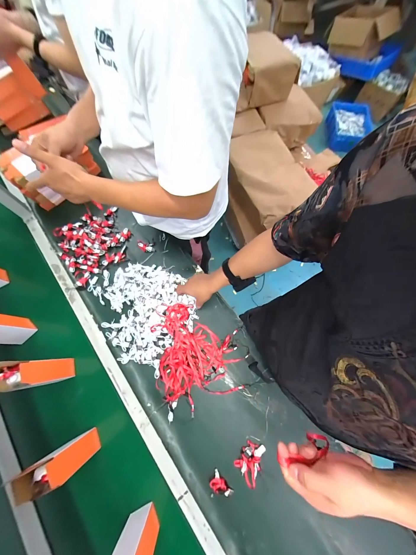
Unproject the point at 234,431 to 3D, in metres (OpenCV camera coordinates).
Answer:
(0.078, 0.459, 0.599)

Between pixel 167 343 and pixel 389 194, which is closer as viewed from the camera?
pixel 389 194

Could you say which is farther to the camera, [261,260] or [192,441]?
[192,441]

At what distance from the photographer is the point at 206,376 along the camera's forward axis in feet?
2.10

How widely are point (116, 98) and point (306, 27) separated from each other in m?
2.56

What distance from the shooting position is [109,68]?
0.953ft

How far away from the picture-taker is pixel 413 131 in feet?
0.55

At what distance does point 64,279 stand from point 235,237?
3.210 ft

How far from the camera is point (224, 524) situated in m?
0.52

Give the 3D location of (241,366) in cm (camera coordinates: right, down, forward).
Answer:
(10.9, 28.7, 64.7)

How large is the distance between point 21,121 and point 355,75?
2277 millimetres

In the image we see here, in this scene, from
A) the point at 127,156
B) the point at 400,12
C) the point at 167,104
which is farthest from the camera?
the point at 400,12

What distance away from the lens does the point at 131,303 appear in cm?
70.8

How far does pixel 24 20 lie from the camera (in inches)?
28.83

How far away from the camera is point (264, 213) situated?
1014mm

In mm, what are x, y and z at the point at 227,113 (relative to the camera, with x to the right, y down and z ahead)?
(29, -243, 298)

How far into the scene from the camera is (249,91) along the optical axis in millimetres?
1177

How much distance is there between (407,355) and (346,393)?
0.11m

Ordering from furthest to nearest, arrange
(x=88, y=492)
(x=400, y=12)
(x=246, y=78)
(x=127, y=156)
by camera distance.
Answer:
(x=400, y=12)
(x=246, y=78)
(x=88, y=492)
(x=127, y=156)

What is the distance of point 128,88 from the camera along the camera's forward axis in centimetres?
28.8

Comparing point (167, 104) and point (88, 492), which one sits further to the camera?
point (88, 492)

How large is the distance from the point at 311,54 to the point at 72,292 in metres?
2.09

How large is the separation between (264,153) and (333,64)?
3.166 ft
